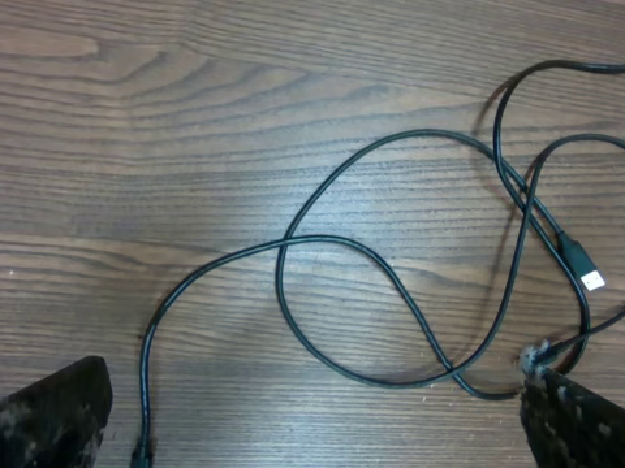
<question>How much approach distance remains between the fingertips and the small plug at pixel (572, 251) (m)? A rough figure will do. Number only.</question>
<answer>0.20</answer>
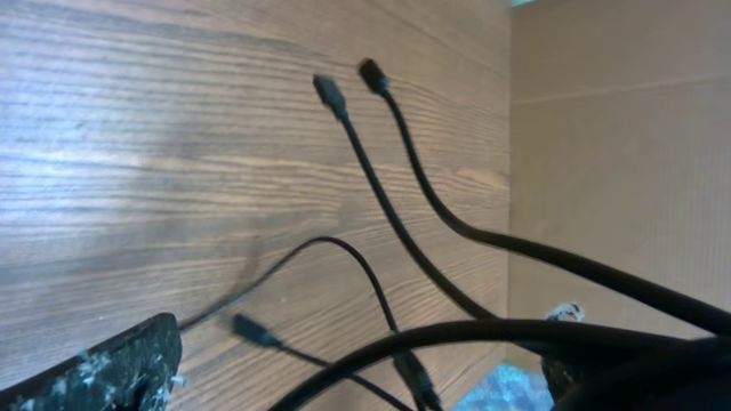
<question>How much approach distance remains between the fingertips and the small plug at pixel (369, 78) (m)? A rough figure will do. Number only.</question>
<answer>0.41</answer>
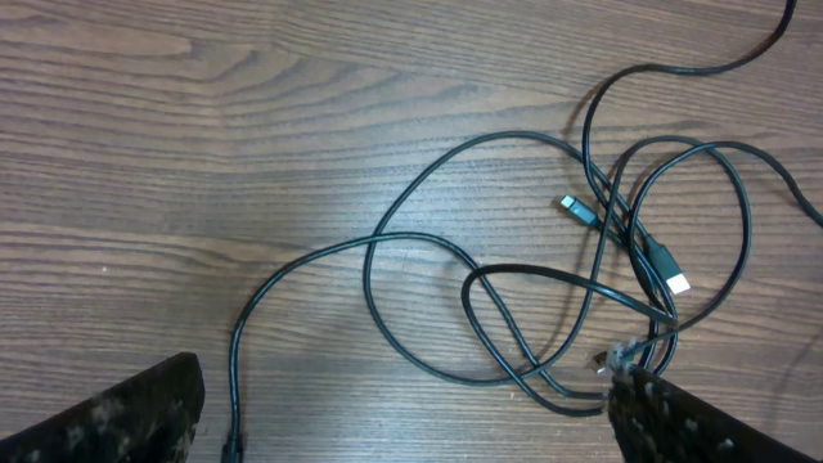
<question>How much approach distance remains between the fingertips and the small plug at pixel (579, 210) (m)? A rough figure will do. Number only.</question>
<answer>0.20</answer>
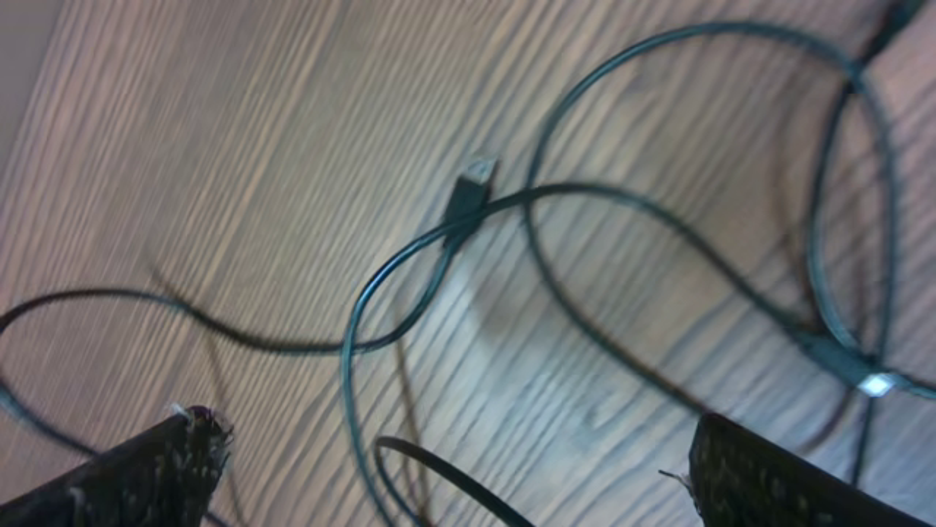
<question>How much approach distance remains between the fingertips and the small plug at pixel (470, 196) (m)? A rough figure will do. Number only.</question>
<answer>0.14</answer>
